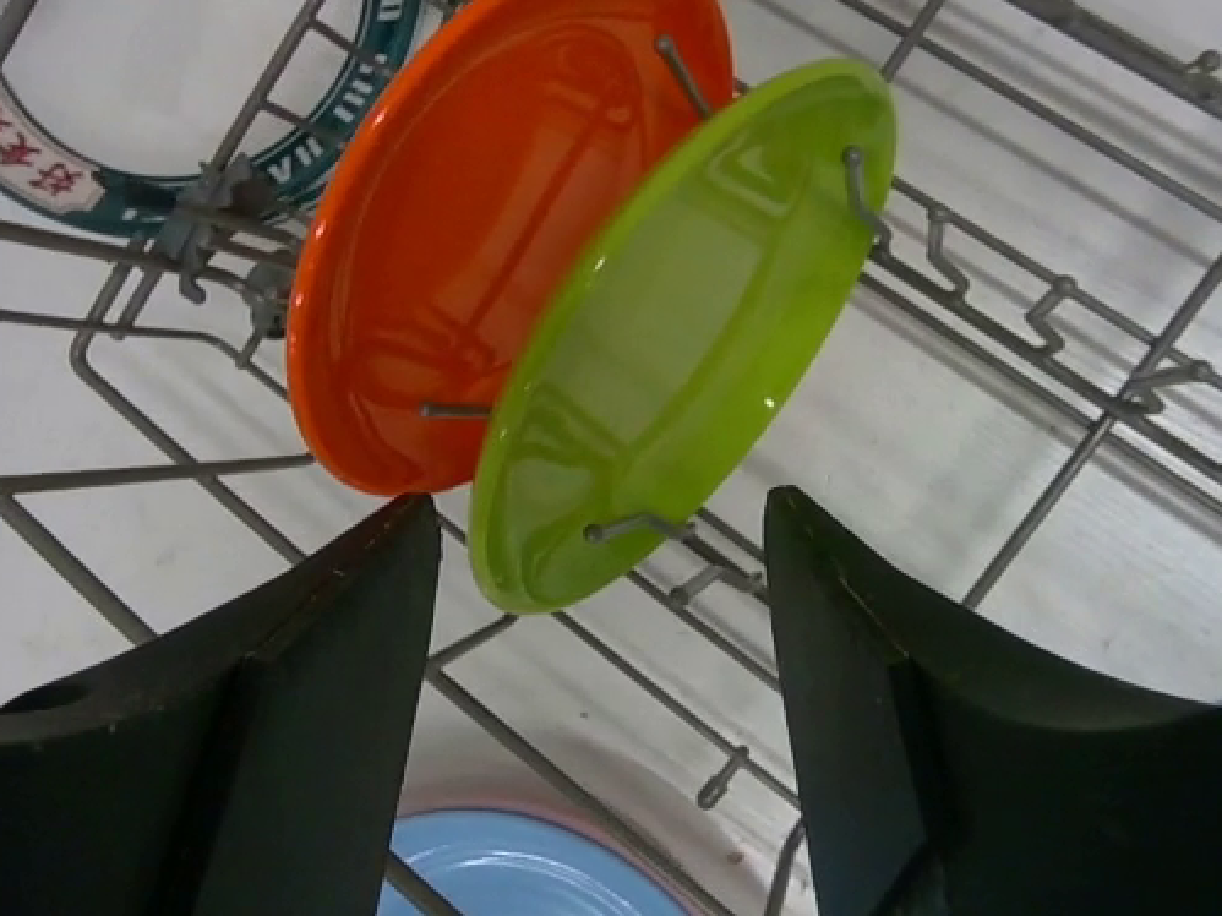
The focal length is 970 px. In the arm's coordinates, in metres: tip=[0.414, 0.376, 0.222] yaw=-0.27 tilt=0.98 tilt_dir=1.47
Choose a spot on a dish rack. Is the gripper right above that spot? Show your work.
Dish rack: at (1149, 412)
Where the gripper would land: (755, 484)
Error right in the picture ≈ 0.121 m
Error up in the picture ≈ 0.021 m
Picture right, in the arm's axes = (cos(yaw), sin(yaw)) = (cos(-0.27), sin(-0.27)) = (0.964, -0.267)
Picture up, in the arm's axes = (-sin(yaw), cos(yaw)) = (0.267, 0.964)
Move = error right · picture right + error up · picture up = 0.121 · (0.964, -0.267) + 0.021 · (0.267, 0.964) = (0.122, -0.012) m
Target = tip + move = (0.414, 0.376) + (0.122, -0.012) = (0.536, 0.364) m
Distance to move = √(0.122² + (-0.012)²) = 0.123 m
Lined up (within 0.02 m)? 0.123 ≥ 0.02, so no
